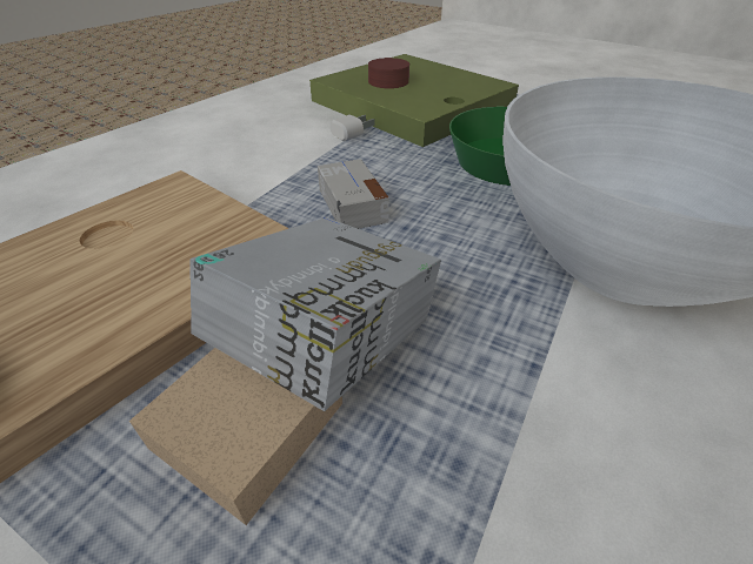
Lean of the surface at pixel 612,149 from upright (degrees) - 30°
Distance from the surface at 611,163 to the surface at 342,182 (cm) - 18.4 centimeters
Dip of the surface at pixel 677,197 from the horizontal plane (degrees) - 49°
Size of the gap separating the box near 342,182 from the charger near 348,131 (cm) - 7.7 centimeters
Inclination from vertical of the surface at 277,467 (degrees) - 0°
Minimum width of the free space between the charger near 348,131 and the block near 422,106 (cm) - 0.4 centimeters
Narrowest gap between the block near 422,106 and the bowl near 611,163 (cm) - 12.5 centimeters
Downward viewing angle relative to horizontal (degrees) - 41°
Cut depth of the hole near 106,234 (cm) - 0.4 centimeters
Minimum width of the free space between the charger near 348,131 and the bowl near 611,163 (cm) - 17.6 centimeters
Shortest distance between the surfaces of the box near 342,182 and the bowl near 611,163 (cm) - 7.9 centimeters
